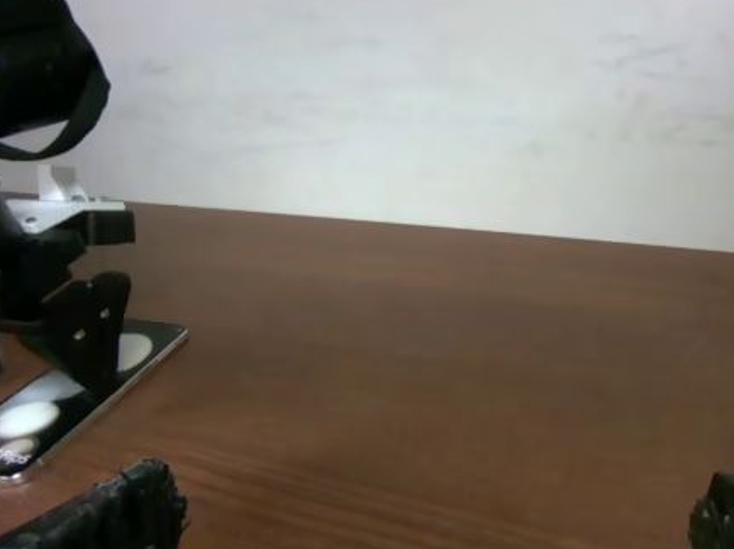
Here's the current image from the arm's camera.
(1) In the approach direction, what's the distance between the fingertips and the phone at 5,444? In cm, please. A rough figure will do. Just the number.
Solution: 20
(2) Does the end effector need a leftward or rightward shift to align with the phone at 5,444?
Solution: left
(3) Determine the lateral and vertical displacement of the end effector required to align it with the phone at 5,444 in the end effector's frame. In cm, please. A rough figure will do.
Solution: 27 left, then 16 down
